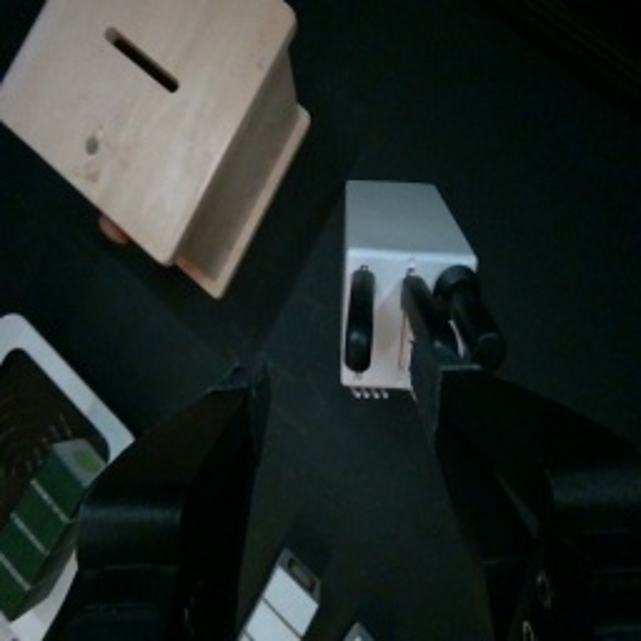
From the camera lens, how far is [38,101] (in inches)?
9.87

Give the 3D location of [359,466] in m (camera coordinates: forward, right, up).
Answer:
(0.324, 0.030, -0.092)

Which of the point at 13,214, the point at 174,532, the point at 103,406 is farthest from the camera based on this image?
the point at 13,214

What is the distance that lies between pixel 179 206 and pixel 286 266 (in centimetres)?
12.1

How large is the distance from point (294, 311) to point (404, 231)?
12.8 centimetres

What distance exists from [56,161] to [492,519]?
28.2 centimetres

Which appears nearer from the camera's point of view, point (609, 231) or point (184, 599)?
point (184, 599)

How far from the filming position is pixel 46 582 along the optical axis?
0.944ft

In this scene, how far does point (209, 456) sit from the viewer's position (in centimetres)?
8.3

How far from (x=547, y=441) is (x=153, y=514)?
3.00 inches

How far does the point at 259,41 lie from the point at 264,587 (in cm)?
30.5

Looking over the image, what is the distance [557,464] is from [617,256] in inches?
12.94

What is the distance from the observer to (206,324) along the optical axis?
345 mm

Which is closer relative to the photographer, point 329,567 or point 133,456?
point 133,456

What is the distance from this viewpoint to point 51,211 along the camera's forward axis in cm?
36.5

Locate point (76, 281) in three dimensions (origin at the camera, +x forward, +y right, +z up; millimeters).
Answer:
(357, -225, 25)

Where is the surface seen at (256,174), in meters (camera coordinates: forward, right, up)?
(0.311, -0.052, 0.086)

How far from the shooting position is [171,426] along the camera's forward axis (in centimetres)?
9.4

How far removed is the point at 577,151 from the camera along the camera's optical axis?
336 mm

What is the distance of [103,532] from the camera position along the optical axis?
0.229ft

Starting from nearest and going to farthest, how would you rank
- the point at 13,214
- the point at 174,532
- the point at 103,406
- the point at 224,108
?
the point at 174,532 < the point at 224,108 < the point at 103,406 < the point at 13,214

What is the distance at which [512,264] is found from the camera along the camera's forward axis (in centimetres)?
33.1

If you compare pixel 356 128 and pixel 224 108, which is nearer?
pixel 224 108
